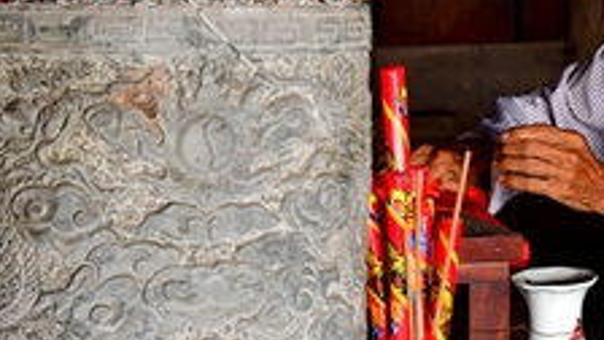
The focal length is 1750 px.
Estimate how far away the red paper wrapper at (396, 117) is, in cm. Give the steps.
Endpoints: (391, 63), (400, 172)
Actual span ≈ 15.5 cm
Span in the image = √((400 - 391)² + (172 - 63)²) = 109 px
Depth = focal length × actual span / span in the image = 1750 × 15.5 / 109 = 248.9 cm
